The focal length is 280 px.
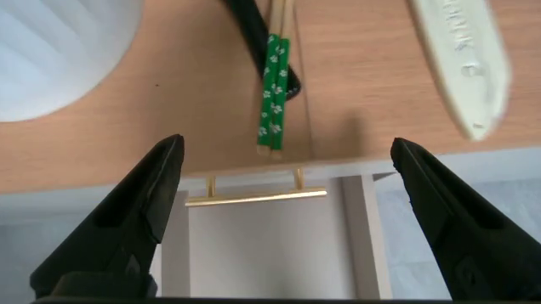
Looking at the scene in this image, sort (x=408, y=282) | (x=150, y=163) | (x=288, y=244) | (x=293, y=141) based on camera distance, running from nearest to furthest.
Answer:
(x=150, y=163), (x=293, y=141), (x=288, y=244), (x=408, y=282)

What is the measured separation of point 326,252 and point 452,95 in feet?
1.316

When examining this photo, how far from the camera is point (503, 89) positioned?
6.28 inches

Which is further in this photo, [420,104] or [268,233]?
[268,233]

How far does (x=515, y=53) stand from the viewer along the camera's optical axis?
174 mm

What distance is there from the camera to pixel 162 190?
0.303 feet

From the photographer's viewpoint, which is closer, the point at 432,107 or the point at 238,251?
the point at 432,107

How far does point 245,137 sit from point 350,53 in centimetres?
8.6

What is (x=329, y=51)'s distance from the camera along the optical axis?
0.578 feet

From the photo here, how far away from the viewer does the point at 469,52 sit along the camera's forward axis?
0.538 ft

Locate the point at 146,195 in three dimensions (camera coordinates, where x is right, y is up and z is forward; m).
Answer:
(-0.036, -0.013, 0.082)

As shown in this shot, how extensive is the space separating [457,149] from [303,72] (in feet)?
0.326

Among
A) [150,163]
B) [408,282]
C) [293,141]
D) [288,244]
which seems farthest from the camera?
[408,282]

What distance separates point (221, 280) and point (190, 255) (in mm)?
74

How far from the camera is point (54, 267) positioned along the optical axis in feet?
0.199

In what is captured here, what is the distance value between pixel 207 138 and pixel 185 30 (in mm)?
78

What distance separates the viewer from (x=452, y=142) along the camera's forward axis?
15.9 centimetres

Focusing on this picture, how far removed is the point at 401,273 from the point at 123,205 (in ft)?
3.029

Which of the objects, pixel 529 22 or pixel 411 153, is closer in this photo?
pixel 411 153

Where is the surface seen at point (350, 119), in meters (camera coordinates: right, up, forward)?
(0.047, 0.019, 0.163)

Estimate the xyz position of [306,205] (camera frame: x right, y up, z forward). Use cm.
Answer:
(6.7, -9.7, 51.5)

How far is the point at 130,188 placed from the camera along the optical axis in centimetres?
8.3

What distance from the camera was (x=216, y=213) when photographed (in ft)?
1.701
